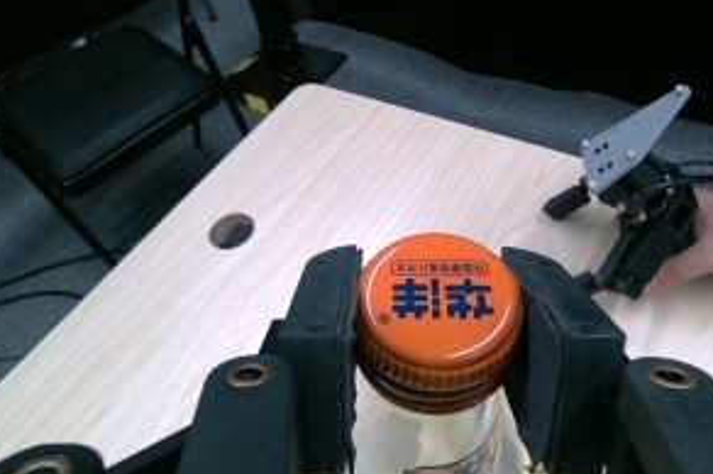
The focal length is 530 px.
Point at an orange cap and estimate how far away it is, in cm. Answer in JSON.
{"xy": [440, 296], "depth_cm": 9.0}
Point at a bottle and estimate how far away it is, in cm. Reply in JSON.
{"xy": [440, 360], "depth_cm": 8.1}
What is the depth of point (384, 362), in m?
0.09
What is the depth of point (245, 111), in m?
1.73
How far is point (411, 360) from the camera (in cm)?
8.2
